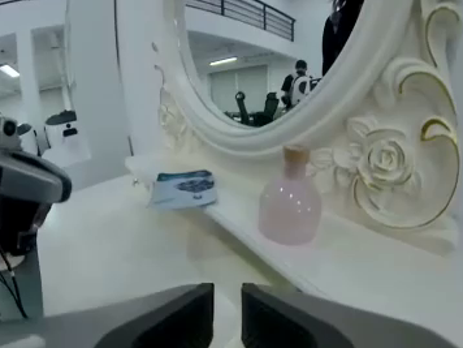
Depth of the blue sachet at (184, 189) from the viewer? Use millimeters. No need to be exact.
Answer: 347
Let me know the depth of the pink bottle at (290, 202). Use millimeters. No need to be exact.
Answer: 210
Based on this photo, what's the distance between the pink bottle at (290, 202) and the blue sachet at (184, 189)? Use millimeters. No need to be exact.
Answer: 202
